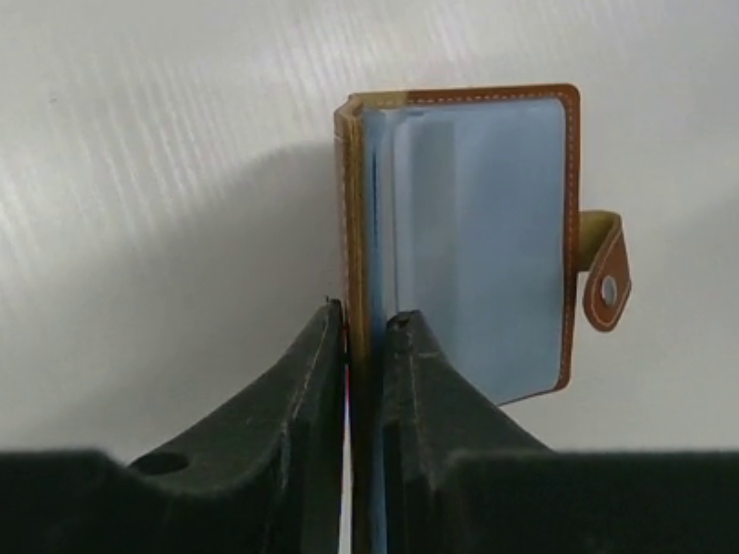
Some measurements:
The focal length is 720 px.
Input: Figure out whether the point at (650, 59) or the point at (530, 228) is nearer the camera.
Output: point at (530, 228)
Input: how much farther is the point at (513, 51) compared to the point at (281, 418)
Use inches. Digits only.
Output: 6.7
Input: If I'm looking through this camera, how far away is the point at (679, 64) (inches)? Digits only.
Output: 11.3
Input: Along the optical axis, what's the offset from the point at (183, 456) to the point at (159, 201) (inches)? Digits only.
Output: 5.8
